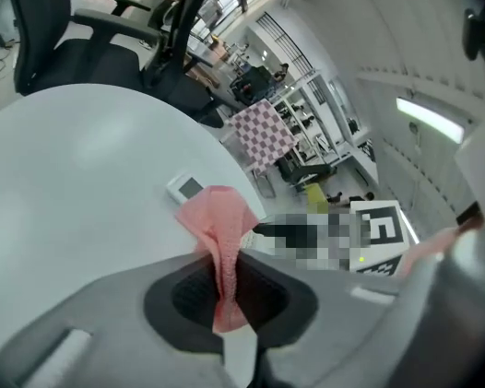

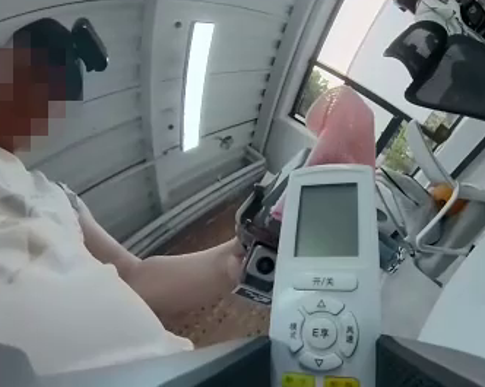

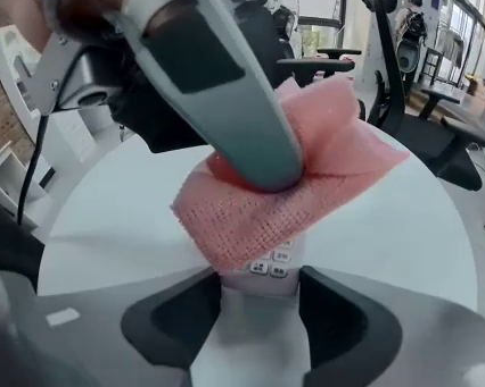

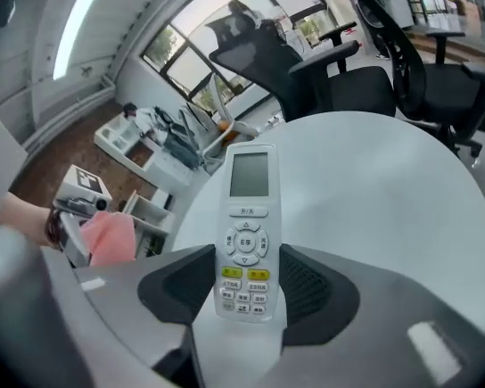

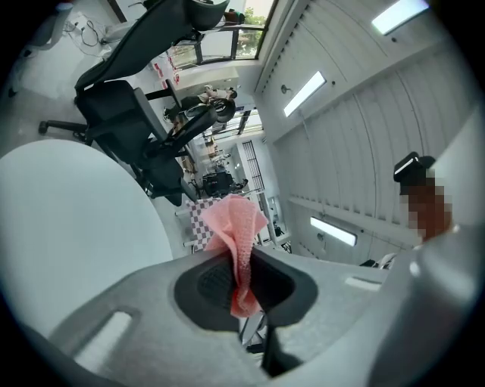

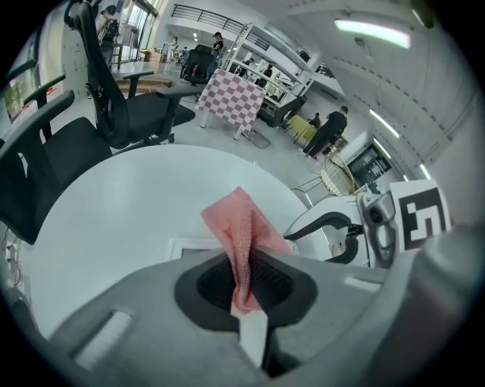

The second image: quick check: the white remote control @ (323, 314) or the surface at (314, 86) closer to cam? the white remote control @ (323, 314)
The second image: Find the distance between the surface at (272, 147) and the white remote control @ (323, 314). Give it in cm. 357.6 centimetres
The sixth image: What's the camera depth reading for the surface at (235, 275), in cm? 9.4 centimetres
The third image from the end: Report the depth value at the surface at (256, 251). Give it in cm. 9.3 centimetres
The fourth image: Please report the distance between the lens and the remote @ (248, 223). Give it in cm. 9.7 centimetres
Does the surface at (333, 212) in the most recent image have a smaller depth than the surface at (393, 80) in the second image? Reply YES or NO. YES
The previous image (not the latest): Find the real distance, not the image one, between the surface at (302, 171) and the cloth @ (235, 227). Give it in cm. 300.5 centimetres
